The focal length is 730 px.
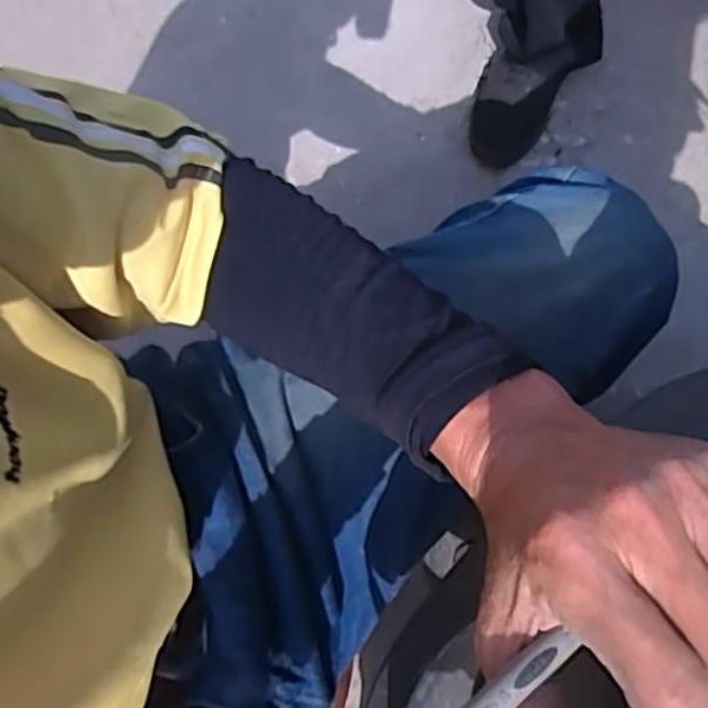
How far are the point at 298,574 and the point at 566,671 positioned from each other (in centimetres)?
28.3

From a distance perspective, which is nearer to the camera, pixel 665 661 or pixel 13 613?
pixel 665 661

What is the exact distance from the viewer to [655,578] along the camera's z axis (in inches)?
8.78

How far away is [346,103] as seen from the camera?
1004 millimetres

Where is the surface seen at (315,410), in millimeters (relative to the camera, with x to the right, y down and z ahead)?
(-22, 32, 533)

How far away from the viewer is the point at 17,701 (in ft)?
1.000

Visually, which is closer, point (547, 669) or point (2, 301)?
point (547, 669)

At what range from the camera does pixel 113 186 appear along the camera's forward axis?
334 millimetres

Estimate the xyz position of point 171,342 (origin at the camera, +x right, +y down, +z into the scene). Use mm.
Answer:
(-138, -18, 603)

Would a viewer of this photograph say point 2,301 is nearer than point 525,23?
Yes

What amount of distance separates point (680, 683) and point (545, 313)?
0.330 m

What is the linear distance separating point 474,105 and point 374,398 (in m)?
0.724

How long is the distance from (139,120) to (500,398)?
0.229 m

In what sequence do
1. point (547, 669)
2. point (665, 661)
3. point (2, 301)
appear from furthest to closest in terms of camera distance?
point (2, 301) → point (547, 669) → point (665, 661)

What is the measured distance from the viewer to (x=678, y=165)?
90.6 cm

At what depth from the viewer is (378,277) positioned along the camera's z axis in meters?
0.353

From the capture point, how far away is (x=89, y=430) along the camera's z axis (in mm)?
365

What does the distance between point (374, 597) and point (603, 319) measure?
260mm

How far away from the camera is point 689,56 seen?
93.5 centimetres

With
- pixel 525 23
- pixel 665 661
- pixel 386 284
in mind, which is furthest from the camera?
pixel 525 23

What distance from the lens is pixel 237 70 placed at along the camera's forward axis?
3.544ft

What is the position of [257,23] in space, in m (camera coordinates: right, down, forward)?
(-0.147, -0.521, 1.079)
